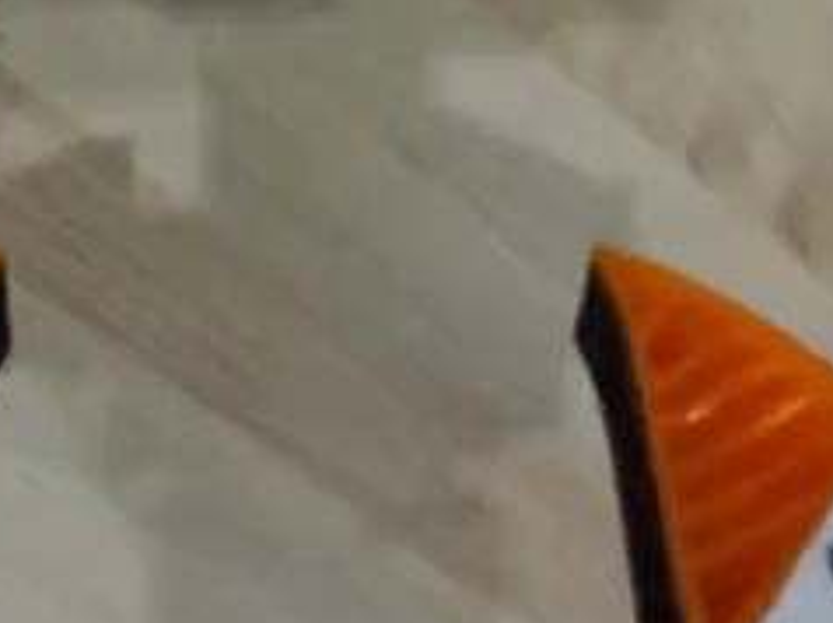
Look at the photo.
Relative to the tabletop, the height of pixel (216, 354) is 0.00 m.
